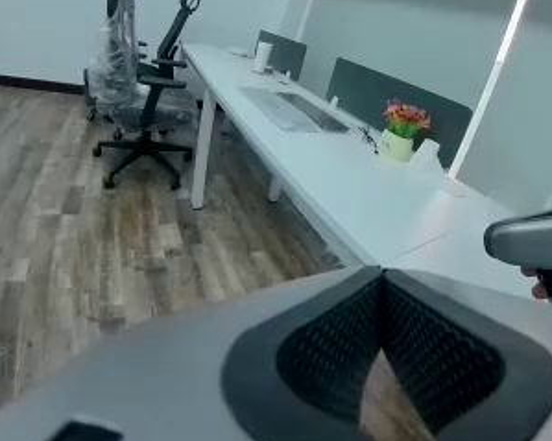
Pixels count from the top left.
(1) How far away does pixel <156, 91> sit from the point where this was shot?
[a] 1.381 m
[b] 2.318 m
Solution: a
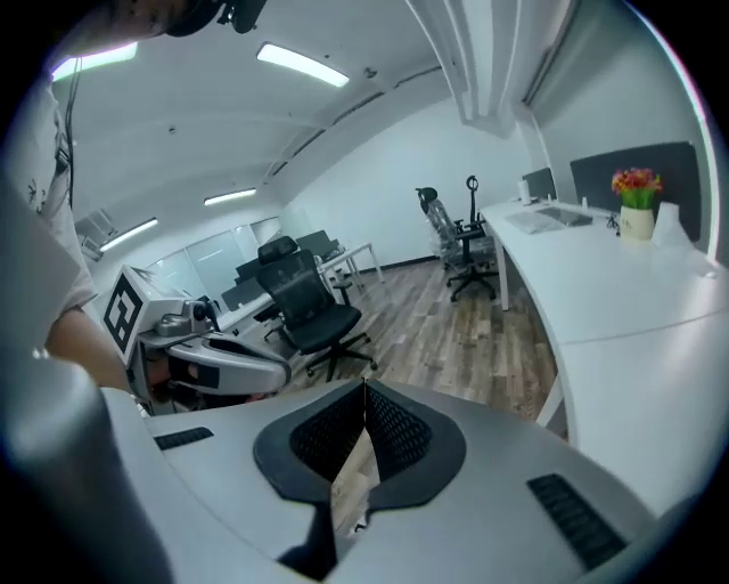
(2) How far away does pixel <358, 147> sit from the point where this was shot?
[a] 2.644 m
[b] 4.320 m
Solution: a
